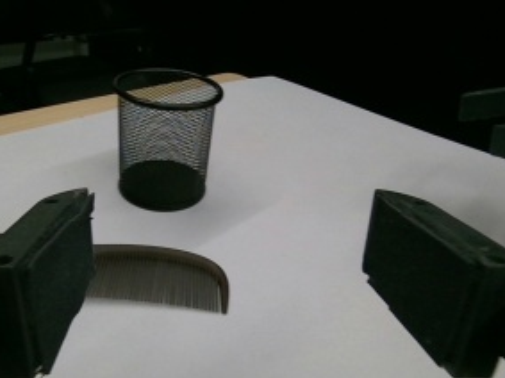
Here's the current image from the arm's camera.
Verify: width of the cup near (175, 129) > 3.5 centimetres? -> Yes.
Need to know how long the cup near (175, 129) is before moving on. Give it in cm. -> Approximately 13 centimetres.
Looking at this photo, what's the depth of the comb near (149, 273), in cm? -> Approximately 27 centimetres.
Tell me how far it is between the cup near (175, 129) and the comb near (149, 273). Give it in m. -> Approximately 0.11 metres.
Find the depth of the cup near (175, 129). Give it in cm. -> Approximately 30 centimetres.
